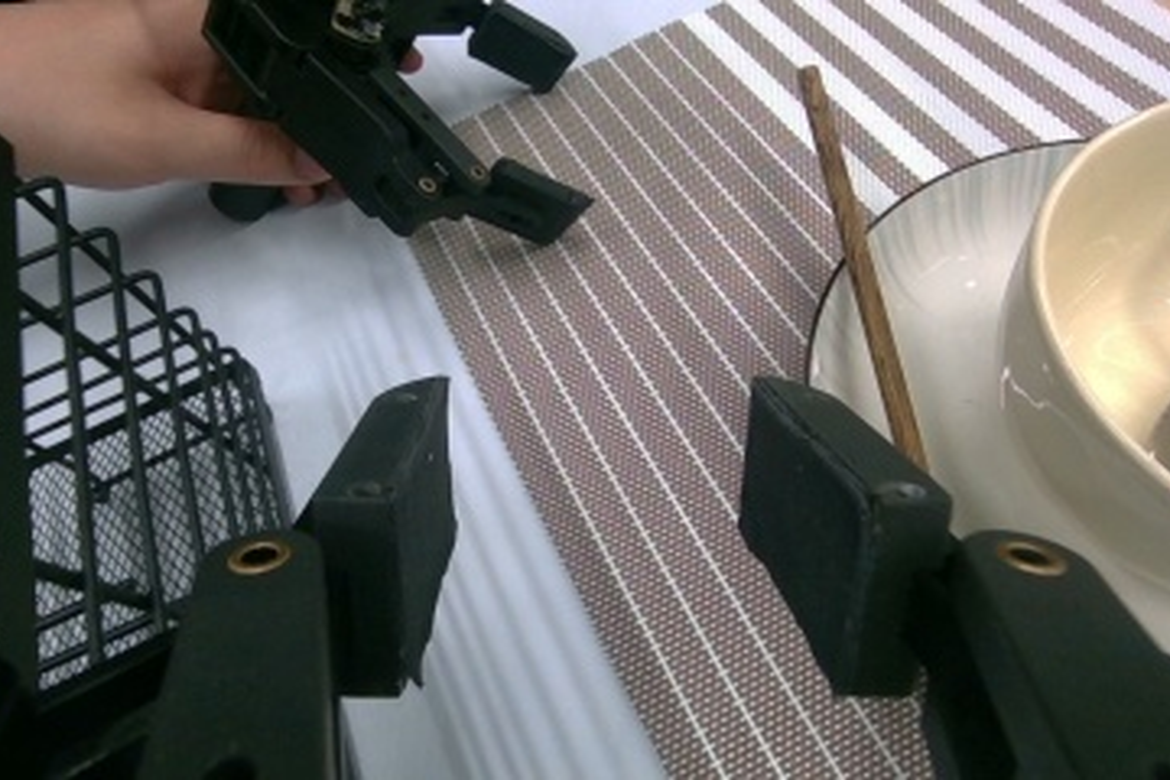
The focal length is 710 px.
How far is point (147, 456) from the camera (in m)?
0.241
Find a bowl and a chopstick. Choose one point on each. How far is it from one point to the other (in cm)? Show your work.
Bowl: at (1119, 287), depth ≈ 19.2 cm
Chopstick: at (849, 225), depth ≈ 20.1 cm
Difference in the image plane ≈ 7.3 cm
Depth difference = 20.1 − 19.2 = 0.9 cm
Straight-line distance = √(difference in the image plane² + depth difference²) = √(7.3² + 0.9²) = 7.4 cm
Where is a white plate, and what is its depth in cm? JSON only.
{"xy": [947, 238], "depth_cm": 21.8}
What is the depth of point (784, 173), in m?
0.263
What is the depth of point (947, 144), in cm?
25.7
